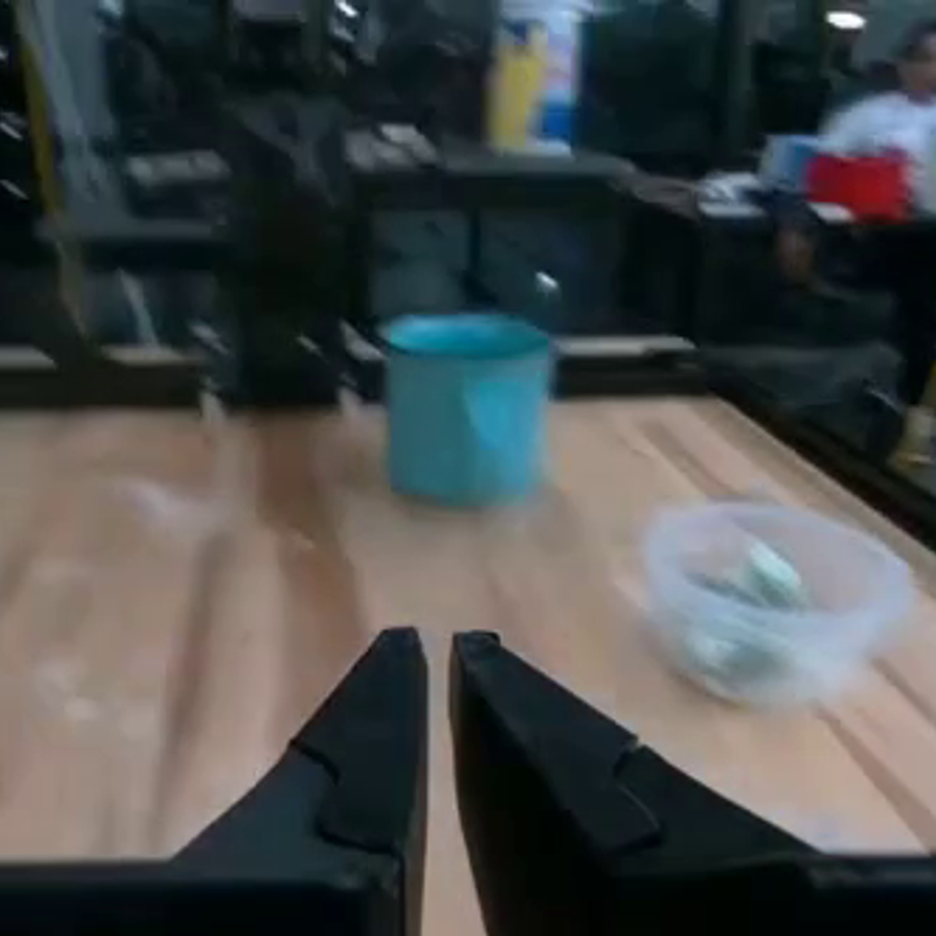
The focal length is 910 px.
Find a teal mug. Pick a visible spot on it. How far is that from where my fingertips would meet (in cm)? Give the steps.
Where the fingertips would meet: pixel (449, 665), depth ≈ 10.9 cm
Teal mug: pixel (465, 406), depth ≈ 51.9 cm
Ahead = object depth - fingertip depth = 51.9 - 10.9 = 41.0 cm
Right of the fingertips ≈ 4.8 cm
Down from the fingertips ≈ -7.8 cm
Straight-line distance = sqrt(ahead^2 + right^2 + down^2) = sqrt(41.0^2 + 4.8^2 + (-7.8)^2) = 42.0 cm
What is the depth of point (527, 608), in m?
0.449
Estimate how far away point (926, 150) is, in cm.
216.9
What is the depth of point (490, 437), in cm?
52.7
